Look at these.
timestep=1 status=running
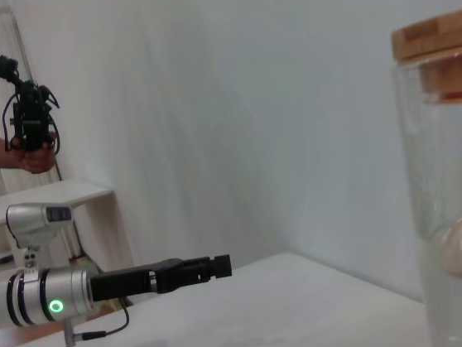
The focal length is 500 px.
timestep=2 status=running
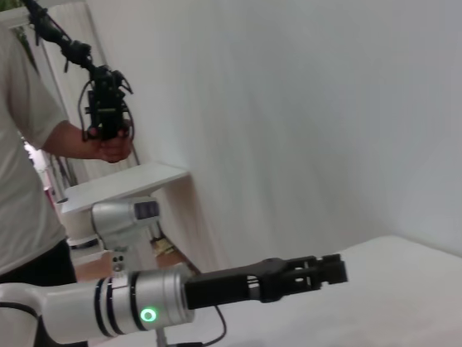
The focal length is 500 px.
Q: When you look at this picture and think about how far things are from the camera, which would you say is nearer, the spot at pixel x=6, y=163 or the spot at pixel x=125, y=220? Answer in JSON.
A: {"result": "spot at pixel x=125, y=220"}
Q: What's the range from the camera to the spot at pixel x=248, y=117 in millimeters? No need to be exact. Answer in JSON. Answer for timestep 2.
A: {"result_mm": 1312}
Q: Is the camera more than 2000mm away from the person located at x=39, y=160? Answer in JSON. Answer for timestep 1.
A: {"result": false}
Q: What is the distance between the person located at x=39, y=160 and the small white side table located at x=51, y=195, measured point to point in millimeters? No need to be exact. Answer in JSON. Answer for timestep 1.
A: {"result_mm": 1551}
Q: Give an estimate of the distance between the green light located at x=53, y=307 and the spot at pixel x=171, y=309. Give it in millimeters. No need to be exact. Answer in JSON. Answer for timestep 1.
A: {"result_mm": 298}
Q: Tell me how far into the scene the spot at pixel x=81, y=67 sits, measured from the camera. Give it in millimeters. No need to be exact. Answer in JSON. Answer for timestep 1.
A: {"result_mm": 2099}
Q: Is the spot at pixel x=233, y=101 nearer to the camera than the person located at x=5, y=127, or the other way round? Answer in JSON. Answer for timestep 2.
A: {"result": "person located at x=5, y=127"}
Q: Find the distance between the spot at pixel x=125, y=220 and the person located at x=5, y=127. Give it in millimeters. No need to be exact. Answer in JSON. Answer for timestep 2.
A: {"result_mm": 710}
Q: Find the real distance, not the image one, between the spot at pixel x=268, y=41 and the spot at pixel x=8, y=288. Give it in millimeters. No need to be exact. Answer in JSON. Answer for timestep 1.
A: {"result_mm": 561}
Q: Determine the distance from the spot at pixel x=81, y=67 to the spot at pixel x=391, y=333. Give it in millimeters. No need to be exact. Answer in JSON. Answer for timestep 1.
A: {"result_mm": 1809}
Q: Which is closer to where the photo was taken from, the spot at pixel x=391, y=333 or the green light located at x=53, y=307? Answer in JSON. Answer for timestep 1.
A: {"result": "green light located at x=53, y=307"}
